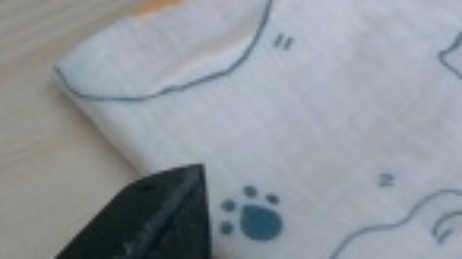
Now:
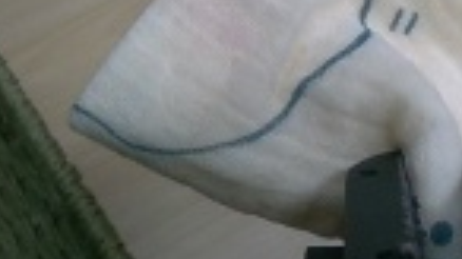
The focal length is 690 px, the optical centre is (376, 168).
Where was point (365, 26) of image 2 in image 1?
moved
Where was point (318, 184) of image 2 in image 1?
moved
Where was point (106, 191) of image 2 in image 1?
out of view
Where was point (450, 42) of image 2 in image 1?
moved
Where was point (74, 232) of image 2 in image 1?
out of view
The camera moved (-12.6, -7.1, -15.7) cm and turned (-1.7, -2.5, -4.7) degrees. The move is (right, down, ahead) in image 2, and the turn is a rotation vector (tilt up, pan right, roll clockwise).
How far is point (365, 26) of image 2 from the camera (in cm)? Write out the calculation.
In image 1: it moved, so can't triangulate
Depth by eye ≈ 9.7 cm
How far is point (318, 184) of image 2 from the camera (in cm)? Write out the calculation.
In image 1: it moved, so can't triangulate
Depth by eye ≈ 9.6 cm
